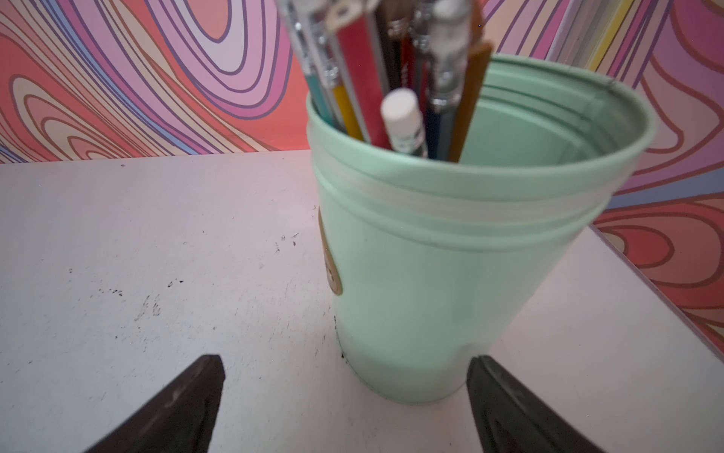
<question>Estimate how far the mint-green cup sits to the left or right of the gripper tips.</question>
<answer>right 8.7 centimetres</answer>
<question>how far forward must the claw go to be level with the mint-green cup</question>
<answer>5.0 centimetres</answer>
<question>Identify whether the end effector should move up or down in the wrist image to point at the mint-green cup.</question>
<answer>up</answer>
